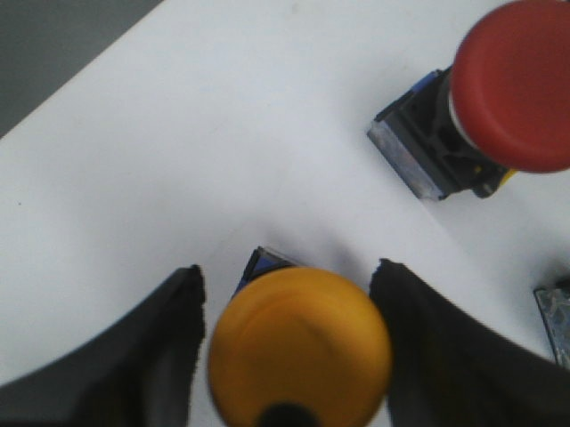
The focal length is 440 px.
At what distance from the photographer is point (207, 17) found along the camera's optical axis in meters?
0.168

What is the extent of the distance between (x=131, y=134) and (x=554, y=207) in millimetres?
164

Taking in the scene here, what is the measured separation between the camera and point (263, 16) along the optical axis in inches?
6.67

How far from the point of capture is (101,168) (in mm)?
163

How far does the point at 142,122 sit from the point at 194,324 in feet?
0.285

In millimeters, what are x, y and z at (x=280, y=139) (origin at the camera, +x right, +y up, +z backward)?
(-2, 21, -167)

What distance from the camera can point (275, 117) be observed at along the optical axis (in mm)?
167

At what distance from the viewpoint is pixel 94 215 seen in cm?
16.1

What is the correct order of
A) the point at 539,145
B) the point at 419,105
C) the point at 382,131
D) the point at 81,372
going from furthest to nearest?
the point at 382,131 > the point at 419,105 > the point at 539,145 > the point at 81,372

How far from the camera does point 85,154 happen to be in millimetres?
163

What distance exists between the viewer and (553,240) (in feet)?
0.553

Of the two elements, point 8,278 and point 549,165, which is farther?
point 8,278

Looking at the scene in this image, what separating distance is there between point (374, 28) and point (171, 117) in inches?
3.38

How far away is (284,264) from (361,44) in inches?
3.57

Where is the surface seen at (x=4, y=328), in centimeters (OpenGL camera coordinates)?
(-10.0, -4.8, -15.7)

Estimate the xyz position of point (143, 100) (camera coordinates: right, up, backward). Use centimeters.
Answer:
(-5.3, 3.5, -16.5)

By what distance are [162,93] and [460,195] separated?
0.394ft

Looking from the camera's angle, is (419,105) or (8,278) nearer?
(419,105)

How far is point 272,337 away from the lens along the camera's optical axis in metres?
0.088

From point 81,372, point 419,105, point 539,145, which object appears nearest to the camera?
point 81,372

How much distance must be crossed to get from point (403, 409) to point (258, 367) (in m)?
0.032

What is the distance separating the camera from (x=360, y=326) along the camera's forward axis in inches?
3.52

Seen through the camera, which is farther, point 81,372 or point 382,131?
point 382,131
